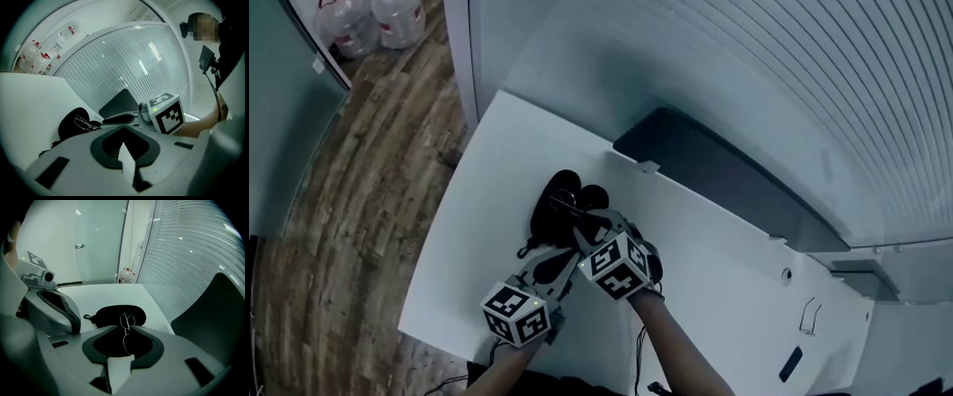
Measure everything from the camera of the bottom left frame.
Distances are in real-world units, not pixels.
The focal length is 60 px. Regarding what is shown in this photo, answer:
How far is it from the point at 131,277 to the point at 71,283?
161.8cm

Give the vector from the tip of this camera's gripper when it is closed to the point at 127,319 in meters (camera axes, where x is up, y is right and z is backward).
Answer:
(-0.014, 0.019, -0.067)

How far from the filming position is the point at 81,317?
174mm

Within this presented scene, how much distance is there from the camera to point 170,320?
19.1 centimetres

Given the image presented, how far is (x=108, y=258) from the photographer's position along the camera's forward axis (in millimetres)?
990

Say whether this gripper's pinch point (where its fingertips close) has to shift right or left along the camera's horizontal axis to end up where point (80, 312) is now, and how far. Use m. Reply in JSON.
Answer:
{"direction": "left", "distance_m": 0.155}

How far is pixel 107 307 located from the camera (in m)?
0.179

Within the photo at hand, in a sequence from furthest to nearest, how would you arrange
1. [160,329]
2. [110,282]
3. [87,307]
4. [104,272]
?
[110,282], [104,272], [87,307], [160,329]

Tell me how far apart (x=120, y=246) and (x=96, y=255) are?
488mm

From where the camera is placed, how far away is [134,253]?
47.53 inches

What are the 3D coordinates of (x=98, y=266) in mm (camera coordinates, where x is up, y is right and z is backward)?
(650, -511, -1067)

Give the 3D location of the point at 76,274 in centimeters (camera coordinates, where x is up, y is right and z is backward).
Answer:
(53.2, -105.1, -104.9)

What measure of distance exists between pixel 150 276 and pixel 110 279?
1180 millimetres

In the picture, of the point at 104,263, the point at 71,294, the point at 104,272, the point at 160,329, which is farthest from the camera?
the point at 104,272

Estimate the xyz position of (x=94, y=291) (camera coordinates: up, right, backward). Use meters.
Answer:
(0.034, -0.149, -0.276)

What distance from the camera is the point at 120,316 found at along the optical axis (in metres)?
0.179

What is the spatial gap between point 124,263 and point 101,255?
1.926ft

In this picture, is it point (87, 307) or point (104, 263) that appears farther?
point (104, 263)

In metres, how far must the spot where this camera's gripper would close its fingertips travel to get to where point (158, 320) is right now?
0.184

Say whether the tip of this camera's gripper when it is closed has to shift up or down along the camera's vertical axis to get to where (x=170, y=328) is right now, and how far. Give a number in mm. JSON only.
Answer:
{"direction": "down", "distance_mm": 72}

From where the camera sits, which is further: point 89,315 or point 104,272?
point 104,272

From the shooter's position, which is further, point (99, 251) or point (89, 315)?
point (99, 251)

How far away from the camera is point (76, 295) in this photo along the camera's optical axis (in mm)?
243

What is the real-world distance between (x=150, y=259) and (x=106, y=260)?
3.424ft

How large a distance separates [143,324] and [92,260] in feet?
4.331

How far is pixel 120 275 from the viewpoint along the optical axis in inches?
56.62

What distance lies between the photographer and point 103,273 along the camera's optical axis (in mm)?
1194
